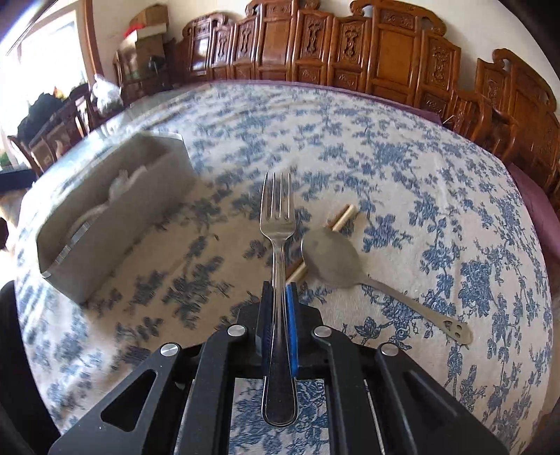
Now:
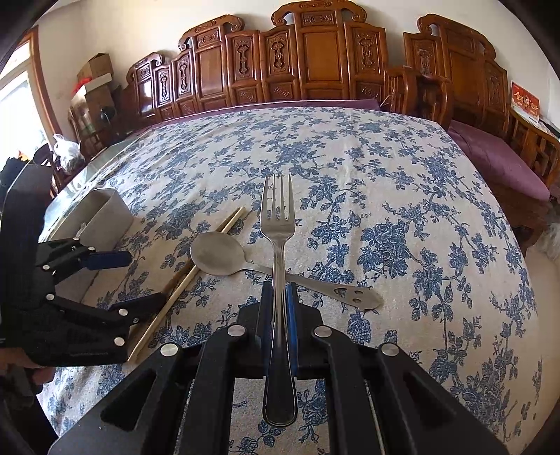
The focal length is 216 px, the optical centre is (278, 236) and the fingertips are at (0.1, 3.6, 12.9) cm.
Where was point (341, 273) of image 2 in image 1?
[447, 305]
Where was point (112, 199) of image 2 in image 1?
[177, 149]
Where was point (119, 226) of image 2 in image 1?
[177, 184]
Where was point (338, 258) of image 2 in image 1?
[446, 289]
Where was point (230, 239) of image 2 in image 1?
[345, 242]
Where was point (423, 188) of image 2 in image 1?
[500, 232]
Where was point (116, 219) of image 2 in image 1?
[177, 175]
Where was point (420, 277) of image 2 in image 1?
[496, 320]
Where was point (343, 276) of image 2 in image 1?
[449, 308]
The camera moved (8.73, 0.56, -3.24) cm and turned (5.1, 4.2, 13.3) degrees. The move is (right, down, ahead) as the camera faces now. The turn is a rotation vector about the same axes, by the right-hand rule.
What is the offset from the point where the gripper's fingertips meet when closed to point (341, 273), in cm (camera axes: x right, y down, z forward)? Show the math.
Match in image 1: (447, 305)
Lens distortion: too large to triangulate
Depth by eye ≈ 16.5 cm
Right of the camera ≈ 5.0 cm
Down from the camera ≈ 3.0 cm
From the fingertips = (right, down, depth) - fingertips = (5.0, 3.0, 16.5) - (0.1, 3.6, 12.9) = (4.9, -0.6, 3.6) cm
Is that point where the fingertips would close? no
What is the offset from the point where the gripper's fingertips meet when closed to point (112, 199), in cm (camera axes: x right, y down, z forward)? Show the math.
Match in image 1: (177, 149)
Lens distortion: too large to triangulate
Depth by eye ≈ 21.8 cm
Right of the camera ≈ -21.8 cm
Down from the camera ≈ -4.8 cm
From the fingertips = (right, down, depth) - fingertips = (-21.8, -4.8, 21.8) - (0.1, 3.6, 12.9) = (-21.9, -8.4, 8.9) cm
Is that point where the fingertips would close? no
